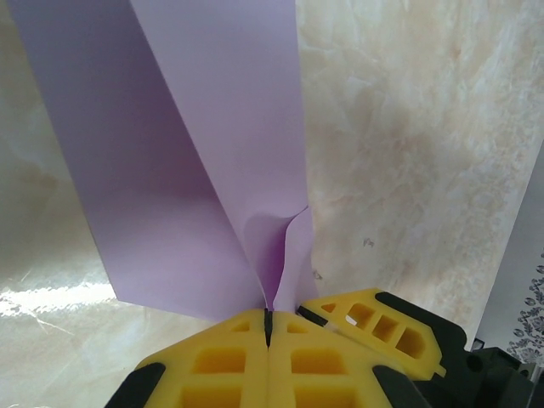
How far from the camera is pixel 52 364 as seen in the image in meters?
0.111

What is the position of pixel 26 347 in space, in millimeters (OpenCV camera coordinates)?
(-75, 44, 104)

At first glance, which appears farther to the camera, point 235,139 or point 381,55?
point 381,55

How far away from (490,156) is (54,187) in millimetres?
399

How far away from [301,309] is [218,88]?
0.360ft

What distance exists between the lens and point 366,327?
14.6 cm

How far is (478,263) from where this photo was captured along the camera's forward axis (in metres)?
0.441

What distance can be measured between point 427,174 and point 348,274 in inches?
4.31

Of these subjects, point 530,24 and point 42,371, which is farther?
point 530,24

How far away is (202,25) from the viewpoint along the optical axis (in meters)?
0.113

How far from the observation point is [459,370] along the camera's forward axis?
0.130m

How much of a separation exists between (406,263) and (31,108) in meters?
0.275

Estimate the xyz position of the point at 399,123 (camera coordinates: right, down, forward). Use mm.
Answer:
(86, -54, 215)

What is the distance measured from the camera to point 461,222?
0.349 meters

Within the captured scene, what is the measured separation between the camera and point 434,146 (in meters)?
0.259

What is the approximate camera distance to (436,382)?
12.8 centimetres

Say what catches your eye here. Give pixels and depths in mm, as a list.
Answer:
- paper (188, 153): 122 mm
- counter (408, 153): 233 mm

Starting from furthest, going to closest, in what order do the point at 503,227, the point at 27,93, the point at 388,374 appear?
the point at 503,227 → the point at 27,93 → the point at 388,374
